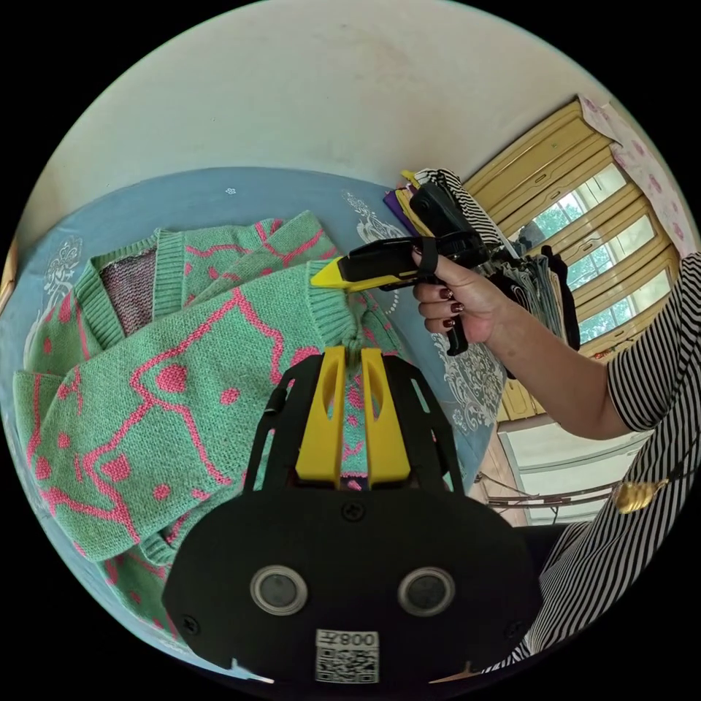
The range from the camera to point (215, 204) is 12.0 inches.
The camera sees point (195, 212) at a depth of 10.8 inches.
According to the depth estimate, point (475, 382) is 22.4 inches from the camera.
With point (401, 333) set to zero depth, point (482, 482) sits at 37.7 inches.
